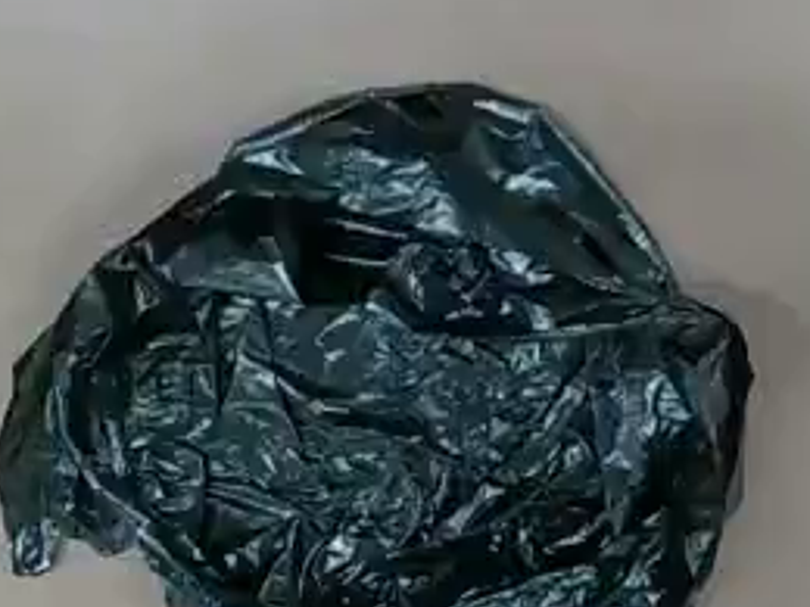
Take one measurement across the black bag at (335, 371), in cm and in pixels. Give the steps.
Actual size ≈ 33.9 cm
Edges: (119, 248), (703, 582)
Apparent size = √((703 - 119)² + (582 - 248)²) = 673 px
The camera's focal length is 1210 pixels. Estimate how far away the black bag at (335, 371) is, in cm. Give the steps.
Distance from the camera = focal length · actual size / apparent size = 1210 · 33.9 / 673 = 60.9 cm
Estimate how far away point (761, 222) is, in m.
0.629
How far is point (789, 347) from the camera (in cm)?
64.5
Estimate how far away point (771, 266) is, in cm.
63.5
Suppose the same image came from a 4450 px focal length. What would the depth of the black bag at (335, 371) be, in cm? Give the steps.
Distance from the camera = focal length · actual size / apparent size = 4450 · 33.9 / 673 = 224.2 cm
